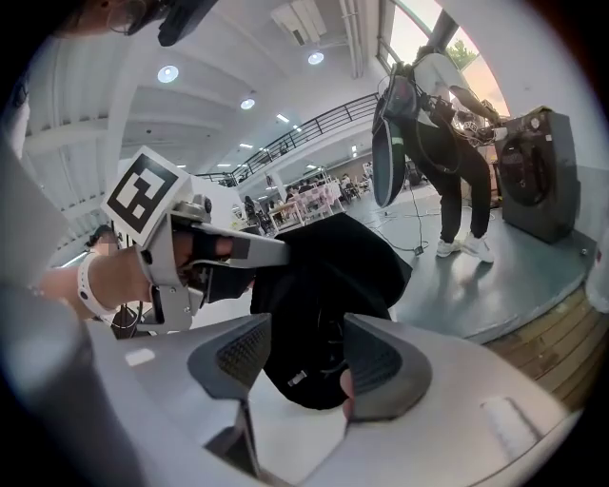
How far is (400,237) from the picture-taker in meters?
1.304

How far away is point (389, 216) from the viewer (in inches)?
77.30

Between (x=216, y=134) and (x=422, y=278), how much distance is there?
846.6cm

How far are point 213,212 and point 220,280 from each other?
4838 millimetres

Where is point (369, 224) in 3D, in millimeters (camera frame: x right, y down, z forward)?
(963, -283, 2004)

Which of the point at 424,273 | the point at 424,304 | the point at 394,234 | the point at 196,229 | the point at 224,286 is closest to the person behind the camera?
the point at 196,229

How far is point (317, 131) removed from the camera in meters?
4.833

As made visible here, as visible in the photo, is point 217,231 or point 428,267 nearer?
point 217,231

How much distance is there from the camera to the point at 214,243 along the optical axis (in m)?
0.109

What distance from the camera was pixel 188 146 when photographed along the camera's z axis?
16.405 feet

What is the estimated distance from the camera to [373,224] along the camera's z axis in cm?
193.5

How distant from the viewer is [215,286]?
0.473 ft

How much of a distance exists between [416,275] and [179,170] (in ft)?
3.668

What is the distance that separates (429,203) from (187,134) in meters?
8.703

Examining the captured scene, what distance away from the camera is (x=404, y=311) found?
614 millimetres

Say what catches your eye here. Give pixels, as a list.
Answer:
- bag (329, 277)

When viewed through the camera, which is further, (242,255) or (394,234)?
(394,234)

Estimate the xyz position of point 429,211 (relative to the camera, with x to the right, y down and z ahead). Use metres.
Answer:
(1.658, -0.418, 1.530)
